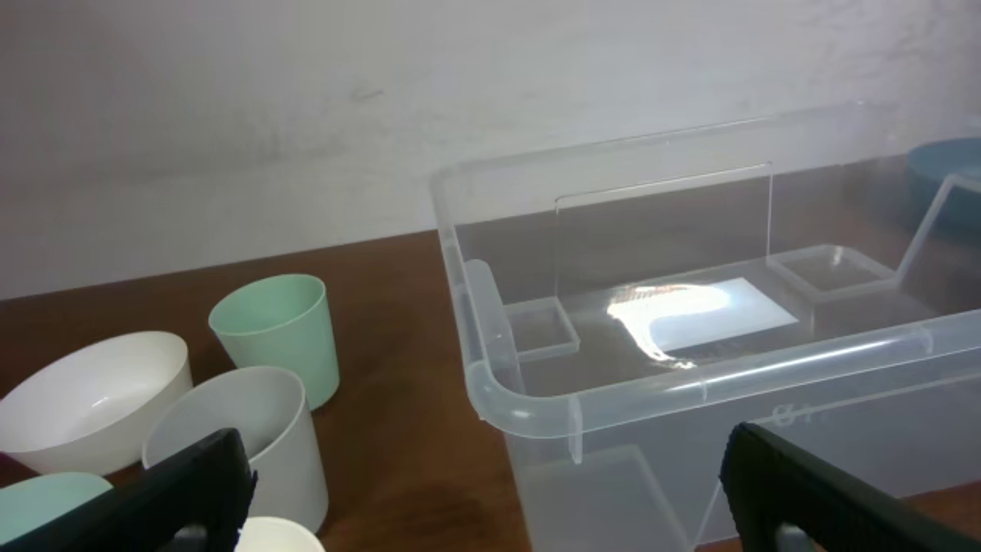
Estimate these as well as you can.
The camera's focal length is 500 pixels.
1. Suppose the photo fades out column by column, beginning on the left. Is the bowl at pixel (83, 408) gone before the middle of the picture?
yes
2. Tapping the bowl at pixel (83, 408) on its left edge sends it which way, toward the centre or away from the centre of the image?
toward the centre
